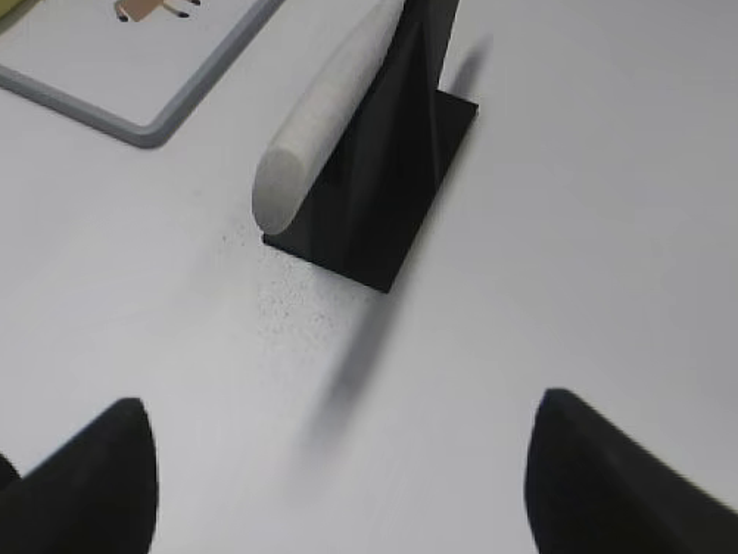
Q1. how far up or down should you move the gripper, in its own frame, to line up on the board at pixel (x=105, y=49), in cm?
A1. up by 2.7 centimetres

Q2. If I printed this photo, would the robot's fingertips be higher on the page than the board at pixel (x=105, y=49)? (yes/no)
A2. no

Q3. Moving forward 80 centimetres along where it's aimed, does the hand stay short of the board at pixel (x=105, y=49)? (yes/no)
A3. no

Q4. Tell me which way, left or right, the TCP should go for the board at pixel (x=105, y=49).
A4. left

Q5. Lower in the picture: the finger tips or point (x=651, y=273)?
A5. the finger tips

